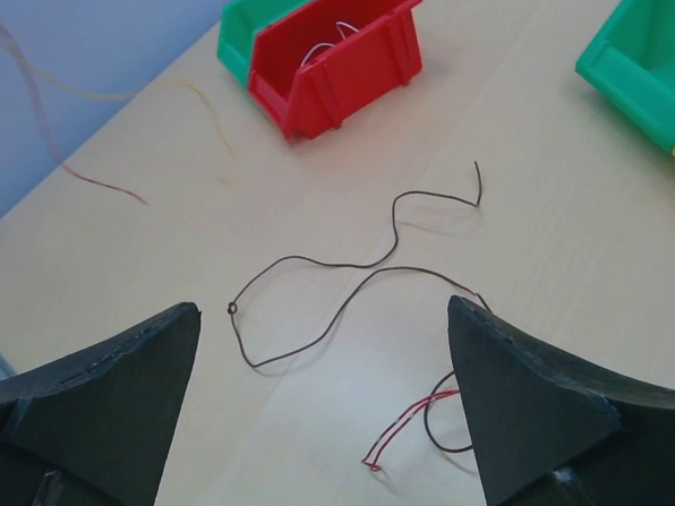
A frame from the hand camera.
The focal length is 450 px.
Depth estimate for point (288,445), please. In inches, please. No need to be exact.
around 11 inches
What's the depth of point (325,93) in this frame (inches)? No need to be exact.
around 17 inches
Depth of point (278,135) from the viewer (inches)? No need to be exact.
around 20 inches
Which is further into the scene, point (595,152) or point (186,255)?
point (186,255)
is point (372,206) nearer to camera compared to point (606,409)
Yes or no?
no
